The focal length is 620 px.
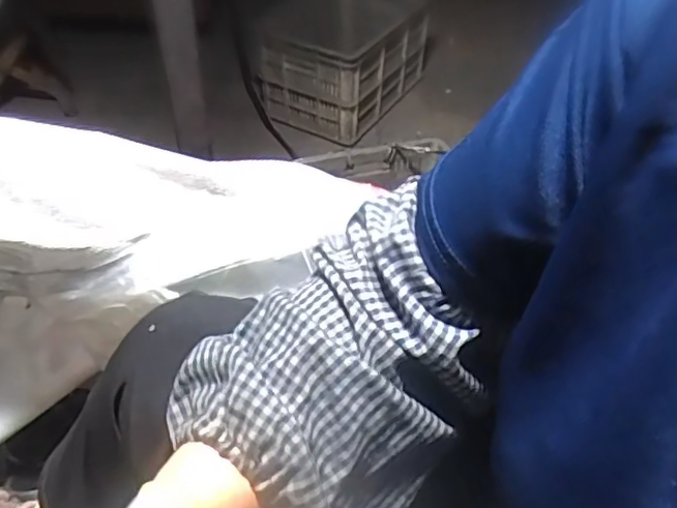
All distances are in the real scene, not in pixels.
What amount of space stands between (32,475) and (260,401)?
0.574 m

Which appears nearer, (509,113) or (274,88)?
(509,113)

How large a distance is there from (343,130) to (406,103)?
0.230 m

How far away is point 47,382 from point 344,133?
96.1cm

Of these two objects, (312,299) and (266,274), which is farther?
(266,274)

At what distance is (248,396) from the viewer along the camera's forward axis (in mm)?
279

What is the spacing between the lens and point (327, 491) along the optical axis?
29.7 cm

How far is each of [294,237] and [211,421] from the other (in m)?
0.363

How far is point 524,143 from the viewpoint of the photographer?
25.5cm

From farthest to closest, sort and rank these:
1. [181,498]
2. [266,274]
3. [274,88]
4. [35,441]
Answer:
[274,88]
[35,441]
[266,274]
[181,498]

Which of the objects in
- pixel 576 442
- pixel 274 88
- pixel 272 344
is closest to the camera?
pixel 576 442

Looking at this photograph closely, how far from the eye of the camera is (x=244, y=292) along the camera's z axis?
1.780 feet

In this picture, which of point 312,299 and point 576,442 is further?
point 312,299

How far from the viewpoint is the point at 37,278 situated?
0.542m

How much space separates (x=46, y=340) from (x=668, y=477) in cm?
62.4

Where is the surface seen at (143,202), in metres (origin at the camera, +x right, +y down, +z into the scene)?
(-0.178, -0.048, 0.569)

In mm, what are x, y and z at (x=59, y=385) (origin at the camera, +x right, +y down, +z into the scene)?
(-296, 139, 669)

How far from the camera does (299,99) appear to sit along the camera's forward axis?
1.462 metres

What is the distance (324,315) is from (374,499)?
0.096 metres

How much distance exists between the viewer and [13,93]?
160.5 centimetres

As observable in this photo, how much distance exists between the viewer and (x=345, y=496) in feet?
0.989

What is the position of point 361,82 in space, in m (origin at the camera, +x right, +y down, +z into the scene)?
(0.052, -0.386, 1.383)

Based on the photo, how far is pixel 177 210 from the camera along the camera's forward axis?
22.91 inches
